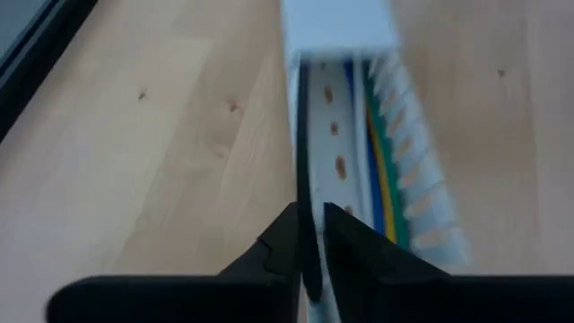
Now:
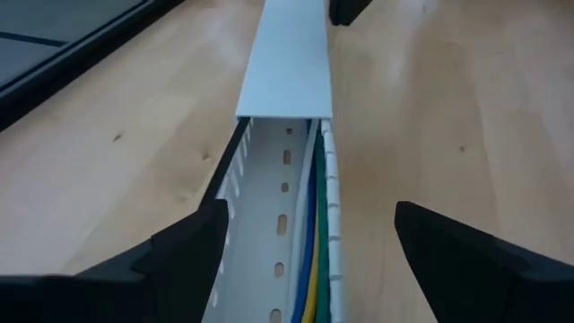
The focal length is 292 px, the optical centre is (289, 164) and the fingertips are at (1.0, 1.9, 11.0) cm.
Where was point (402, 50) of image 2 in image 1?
out of view
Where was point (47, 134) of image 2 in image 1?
[71, 100]
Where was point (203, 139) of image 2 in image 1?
[227, 88]
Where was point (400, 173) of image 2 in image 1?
[434, 107]
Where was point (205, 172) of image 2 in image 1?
[237, 125]
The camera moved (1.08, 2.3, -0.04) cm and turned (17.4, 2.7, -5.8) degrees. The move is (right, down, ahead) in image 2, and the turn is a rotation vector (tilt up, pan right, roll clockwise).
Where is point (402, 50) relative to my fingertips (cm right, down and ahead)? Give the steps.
Match in image 1: out of view, so can't triangulate
Depth ~ 28.1 cm
Right of the camera = (x - centre x) * depth / focal length = (402 - 289) * 28.1 / 292 = 10.9 cm
Down from the camera = (y - centre y) * depth / focal length = (50 - 164) * 28.1 / 292 = -11.0 cm
Offset = (right, down, depth) - fingertips = (10.9, -11.0, 28.1) - (1.0, 1.9, 11.0) = (9.9, -12.9, 17.1) cm
Between the fingers? no
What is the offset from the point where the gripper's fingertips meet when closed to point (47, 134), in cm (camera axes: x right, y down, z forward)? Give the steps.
Match in image 1: (71, 100)
Lens distortion: small
Without the rotation = (71, 100) rotated by (-17.4, -2.7, 5.8) degrees = (59, 166)
Parallax in y = 166 - 134 = 32 px
Pixels from centre = 166 - 164 = 2 px
Depth = (focal length * move down - pixels from centre * move ahead) / parallax = (292 * 2.3 - 2 * (-0.04)) / 32 = (671.6 - (-0.08)) / 32 = 671.68 / 32 = 21.0 cm
Right of the camera ~ -17.7 cm
Down from the camera ~ -2.2 cm
Offset = (right, down, depth) - fingertips = (-17.7, -2.2, 21.0) - (1.0, 1.9, 11.0) = (-18.7, -4.1, 10.0) cm
Between the fingers? no
